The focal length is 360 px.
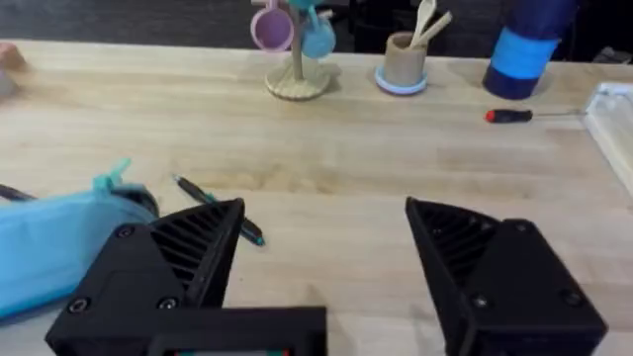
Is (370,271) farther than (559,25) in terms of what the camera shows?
No

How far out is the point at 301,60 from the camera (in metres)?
0.54

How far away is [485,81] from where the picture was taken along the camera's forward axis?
560 millimetres

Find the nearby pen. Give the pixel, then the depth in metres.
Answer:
[194, 191], 0.409 metres

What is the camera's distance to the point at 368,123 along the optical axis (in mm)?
503

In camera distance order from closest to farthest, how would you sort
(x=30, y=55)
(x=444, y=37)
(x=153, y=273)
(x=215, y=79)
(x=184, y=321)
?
(x=184, y=321) < (x=153, y=273) < (x=215, y=79) < (x=30, y=55) < (x=444, y=37)

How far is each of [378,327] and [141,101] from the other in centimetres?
44.8

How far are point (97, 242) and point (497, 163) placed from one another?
0.44m

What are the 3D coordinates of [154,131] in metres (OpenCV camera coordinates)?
(-0.223, -0.057, 0.487)

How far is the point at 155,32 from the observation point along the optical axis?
250.3 cm

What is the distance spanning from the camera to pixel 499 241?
0.13m

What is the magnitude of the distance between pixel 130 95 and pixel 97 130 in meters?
0.08

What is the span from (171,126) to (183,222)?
0.38 metres

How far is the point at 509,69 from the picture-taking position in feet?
1.69

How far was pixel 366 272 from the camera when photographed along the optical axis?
35.6 cm

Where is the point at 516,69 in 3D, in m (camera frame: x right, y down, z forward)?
(0.275, -0.145, 0.508)

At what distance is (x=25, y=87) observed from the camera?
550 mm

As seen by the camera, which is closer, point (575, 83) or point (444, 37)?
point (575, 83)
